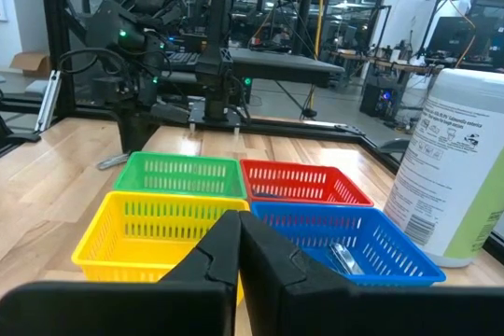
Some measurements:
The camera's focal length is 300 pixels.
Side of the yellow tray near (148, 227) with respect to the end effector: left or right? Left.
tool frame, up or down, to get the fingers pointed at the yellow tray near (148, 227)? Down.
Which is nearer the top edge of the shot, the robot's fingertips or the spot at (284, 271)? The robot's fingertips.
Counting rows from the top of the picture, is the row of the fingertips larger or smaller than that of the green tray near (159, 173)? Larger.
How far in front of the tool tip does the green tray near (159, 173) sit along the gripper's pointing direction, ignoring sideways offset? 315 millimetres.
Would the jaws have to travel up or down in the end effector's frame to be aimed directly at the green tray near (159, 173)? Down.
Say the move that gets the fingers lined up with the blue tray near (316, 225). Right: 108 millimetres, down: 126 millimetres.
